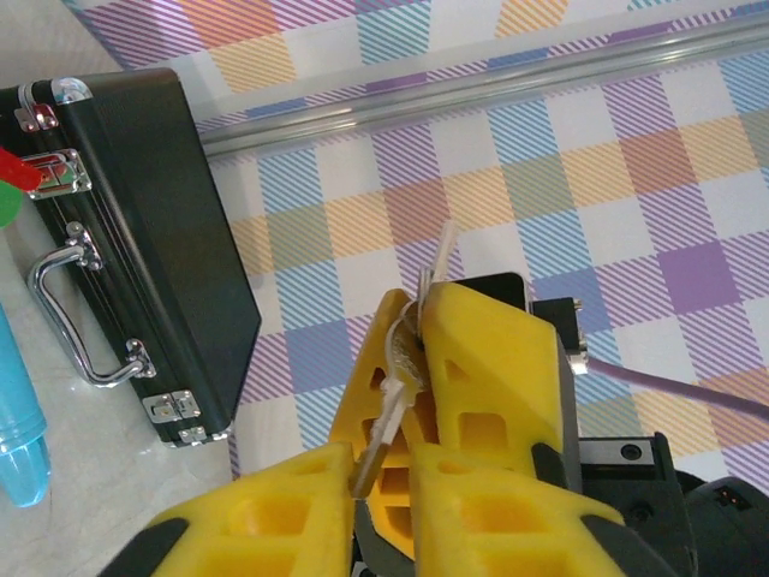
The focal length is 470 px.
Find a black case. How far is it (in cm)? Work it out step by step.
Position in the image: (164, 283)
Opposite edges: (68, 78), (193, 443)
Apparent span = √((193 − 68)² + (443 − 78)²) = 386 px
True span ≈ 28.9 cm
Depth = focal length × true span / apparent span = 470 × 28.9 / 386 = 35.2 cm
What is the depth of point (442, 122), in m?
0.71
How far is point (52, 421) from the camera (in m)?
0.29
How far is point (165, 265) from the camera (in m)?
0.35
